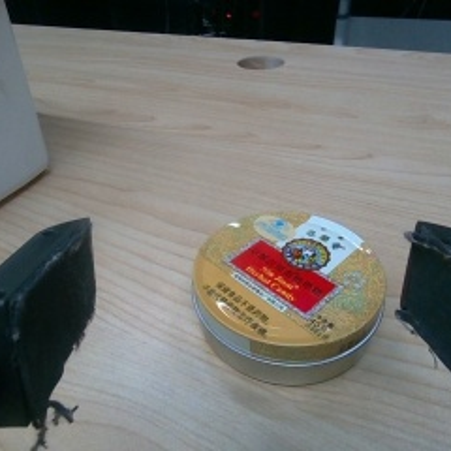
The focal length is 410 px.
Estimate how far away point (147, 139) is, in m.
0.300
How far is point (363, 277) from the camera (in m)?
0.148
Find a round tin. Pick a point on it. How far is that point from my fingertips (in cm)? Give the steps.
Where the fingertips would meet: at (240, 249), depth ≈ 11.2 cm
Round tin: at (290, 277), depth ≈ 15.0 cm
Forward = object depth - fingertip depth = 15.0 - 11.2 = 3.8 cm
Right of the fingertips ≈ 2.1 cm
Down from the fingertips ≈ 1.3 cm
Total distance = sqrt(forward^2 + right^2 + down^2) = sqrt(3.8^2 + 2.1^2 + 1.3^2) = 4.5 cm
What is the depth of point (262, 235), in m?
0.169
